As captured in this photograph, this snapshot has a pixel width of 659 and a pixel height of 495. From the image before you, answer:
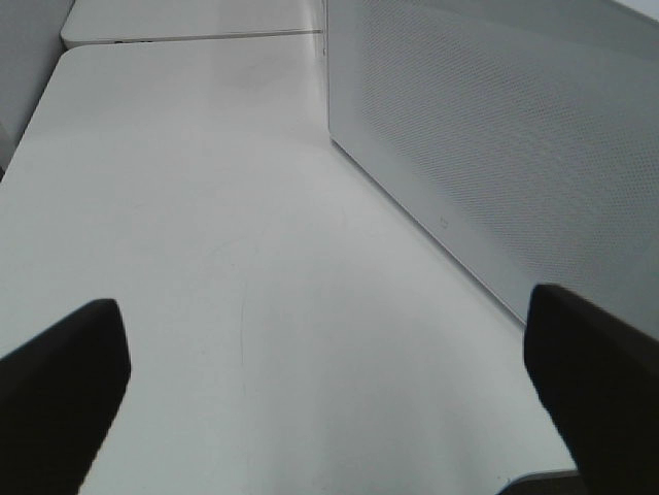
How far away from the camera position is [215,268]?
453 mm

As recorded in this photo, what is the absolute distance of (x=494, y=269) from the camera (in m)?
0.411

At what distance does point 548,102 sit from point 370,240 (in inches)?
8.40

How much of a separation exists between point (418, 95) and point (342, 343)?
0.203 meters

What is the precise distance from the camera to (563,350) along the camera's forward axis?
10.6cm

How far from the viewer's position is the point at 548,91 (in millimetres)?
291

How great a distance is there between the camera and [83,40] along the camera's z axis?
2.332ft

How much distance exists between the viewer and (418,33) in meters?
0.363

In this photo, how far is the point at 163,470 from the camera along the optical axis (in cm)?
34.5

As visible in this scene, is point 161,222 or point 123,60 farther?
point 123,60

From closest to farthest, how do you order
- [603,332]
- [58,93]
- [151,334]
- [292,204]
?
[603,332] < [151,334] < [292,204] < [58,93]

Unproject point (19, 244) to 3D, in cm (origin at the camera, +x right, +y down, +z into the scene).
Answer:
(-28.7, 1.9, 47.8)

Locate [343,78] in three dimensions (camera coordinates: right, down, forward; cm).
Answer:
(1.5, -13.7, 47.8)

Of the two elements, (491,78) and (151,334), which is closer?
(491,78)

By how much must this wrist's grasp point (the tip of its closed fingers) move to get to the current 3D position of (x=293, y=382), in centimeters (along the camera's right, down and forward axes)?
(-2.5, 8.6, 26.2)

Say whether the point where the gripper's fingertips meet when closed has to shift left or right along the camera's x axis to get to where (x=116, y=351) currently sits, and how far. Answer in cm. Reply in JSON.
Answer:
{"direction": "left", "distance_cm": 4.8}

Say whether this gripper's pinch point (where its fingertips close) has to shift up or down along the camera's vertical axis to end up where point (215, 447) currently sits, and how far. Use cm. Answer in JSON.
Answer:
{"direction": "down", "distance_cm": 12.2}

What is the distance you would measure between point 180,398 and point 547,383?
1.051 feet

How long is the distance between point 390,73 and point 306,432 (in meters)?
0.281

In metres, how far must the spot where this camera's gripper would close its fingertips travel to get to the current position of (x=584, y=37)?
0.227

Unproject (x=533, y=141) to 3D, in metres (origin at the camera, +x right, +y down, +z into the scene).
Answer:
(0.127, -0.051, 0.316)

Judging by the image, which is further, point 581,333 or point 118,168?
point 118,168

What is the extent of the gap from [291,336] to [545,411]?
0.193 metres

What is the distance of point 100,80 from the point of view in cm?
64.9

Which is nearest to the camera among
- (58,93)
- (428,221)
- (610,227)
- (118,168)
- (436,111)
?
(610,227)

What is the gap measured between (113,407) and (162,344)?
12.13 inches

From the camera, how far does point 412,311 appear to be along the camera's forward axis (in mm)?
419
